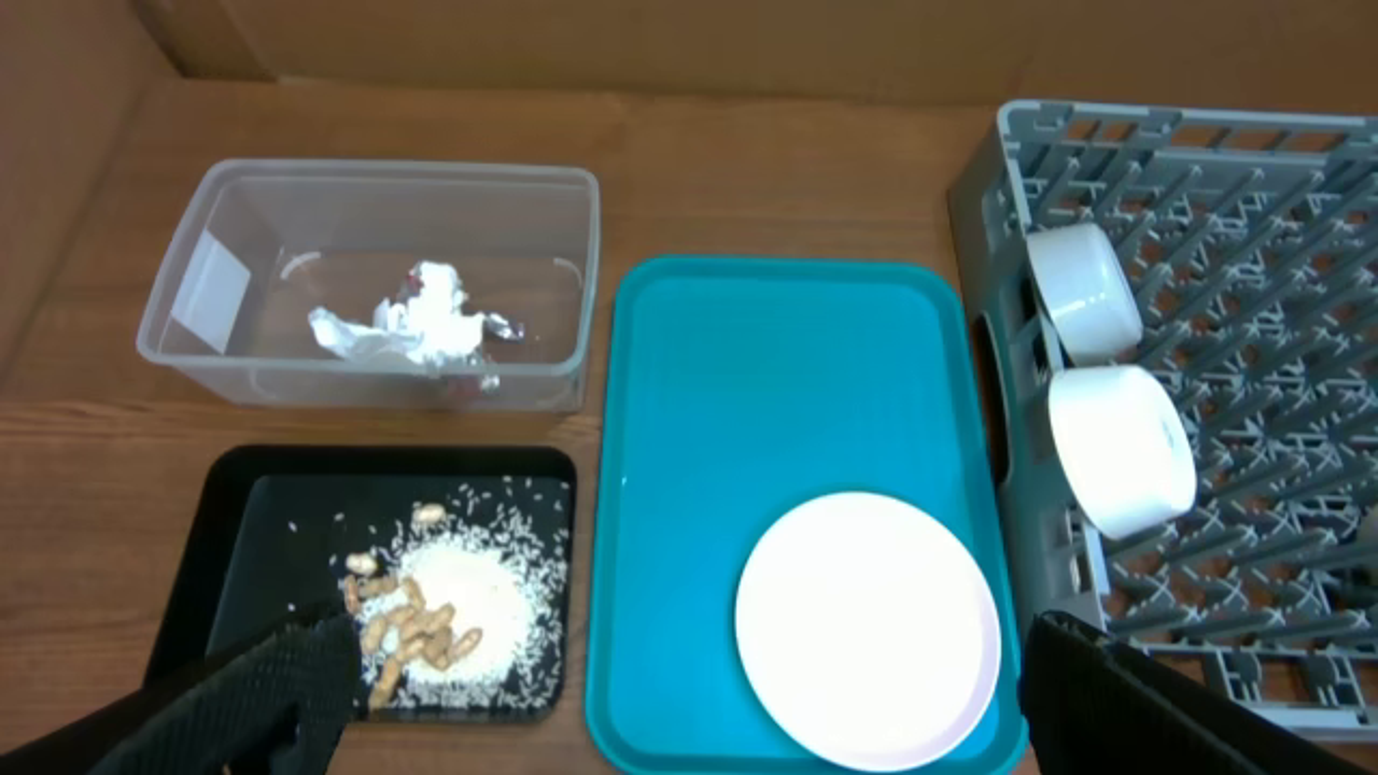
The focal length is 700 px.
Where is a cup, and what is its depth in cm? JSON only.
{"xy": [1122, 444], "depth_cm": 42.1}
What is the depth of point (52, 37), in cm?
62.2
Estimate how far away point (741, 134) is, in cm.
71.8
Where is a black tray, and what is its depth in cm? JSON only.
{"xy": [289, 483], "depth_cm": 53.9}
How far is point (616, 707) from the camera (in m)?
0.479
